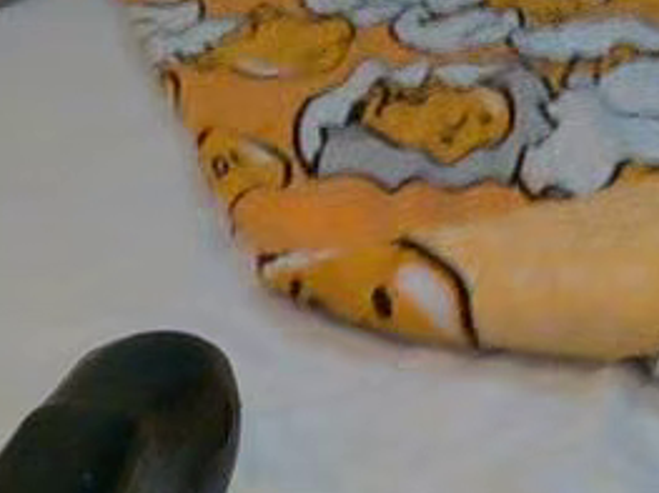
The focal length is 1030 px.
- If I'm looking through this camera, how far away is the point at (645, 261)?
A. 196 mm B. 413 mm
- B. 413 mm
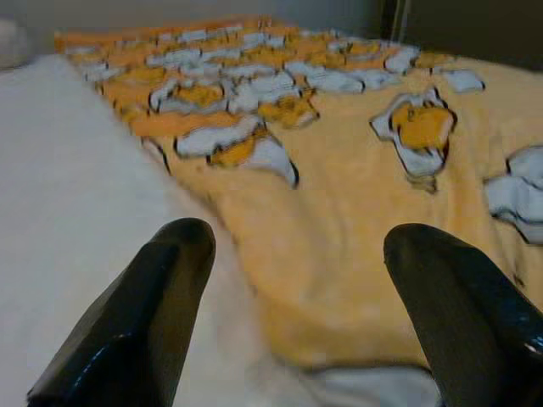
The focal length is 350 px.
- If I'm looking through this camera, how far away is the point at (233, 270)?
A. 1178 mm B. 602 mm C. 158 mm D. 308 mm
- D. 308 mm
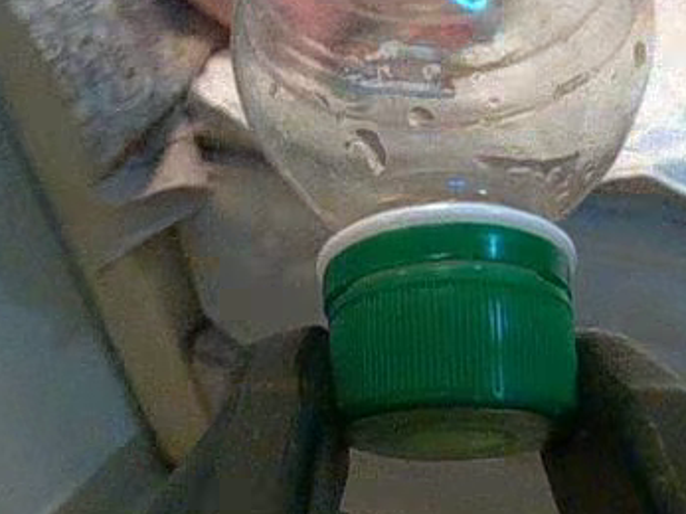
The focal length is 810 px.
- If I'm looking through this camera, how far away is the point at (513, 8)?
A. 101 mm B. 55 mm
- A. 101 mm
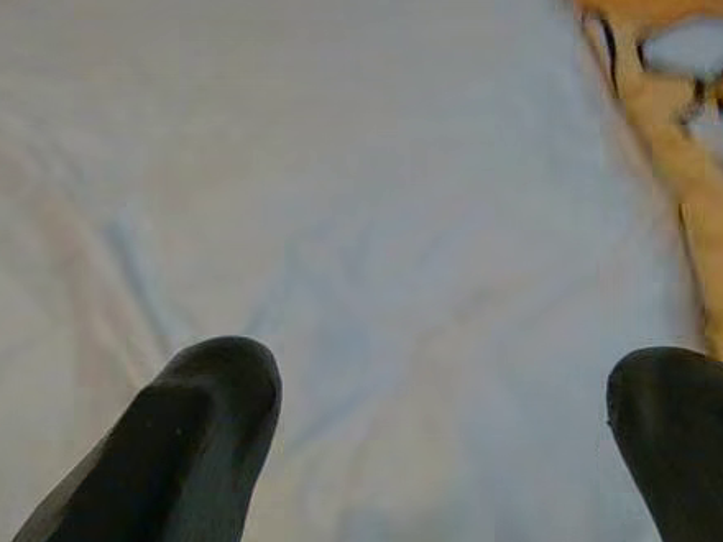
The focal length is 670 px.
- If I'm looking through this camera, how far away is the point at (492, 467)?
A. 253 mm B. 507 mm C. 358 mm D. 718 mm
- A. 253 mm
